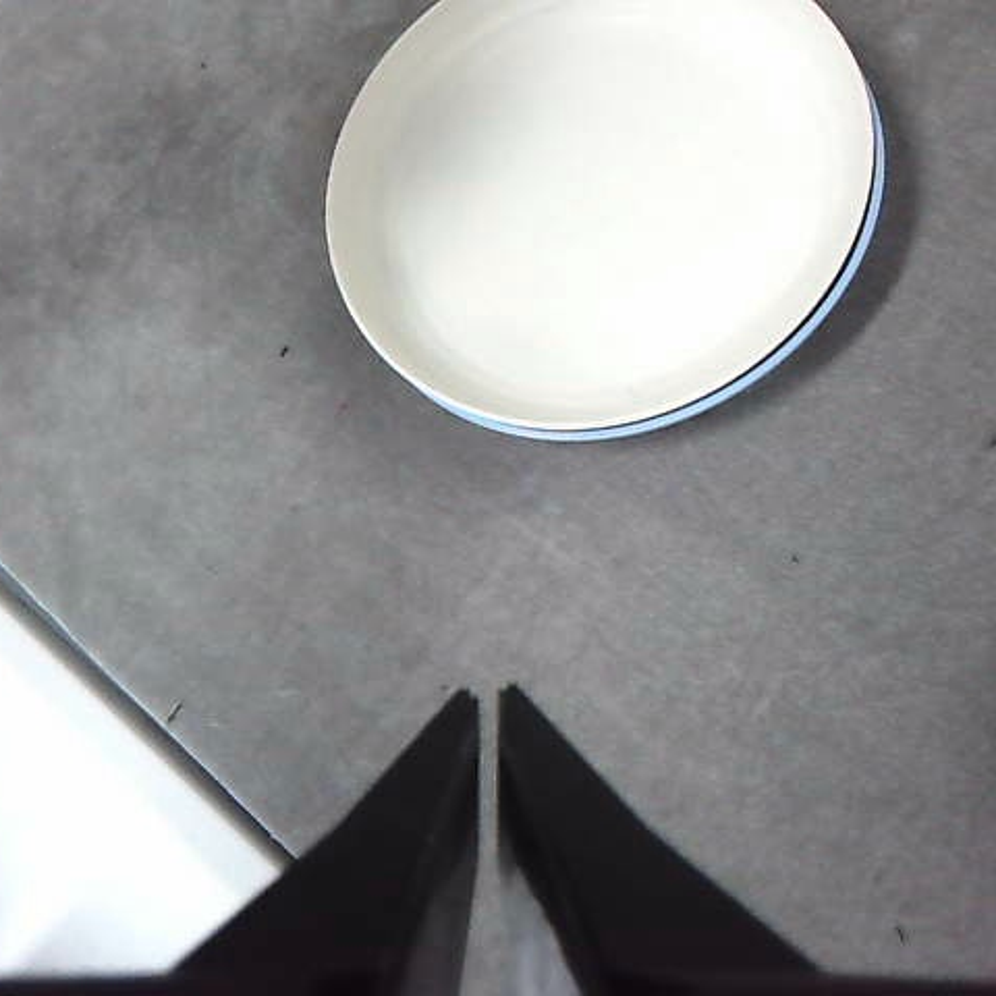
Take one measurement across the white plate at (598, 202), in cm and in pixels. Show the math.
True size ~ 20.7 cm
Opposite edges: (326, 216), (864, 216)
Size in pixels = 864 - 326 = 538 px
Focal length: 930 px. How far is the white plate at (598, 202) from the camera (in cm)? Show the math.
Distance from the camera = focal length * true size / size in pixels = 930 * 20.7 / 538 = 35.8 cm
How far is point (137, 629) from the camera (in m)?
0.384
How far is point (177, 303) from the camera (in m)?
0.430
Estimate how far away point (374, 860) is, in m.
0.081
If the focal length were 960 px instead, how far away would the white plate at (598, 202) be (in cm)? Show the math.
Distance from the camera = focal length * true size / size in pixels = 960 * 20.7 / 538 = 36.9 cm
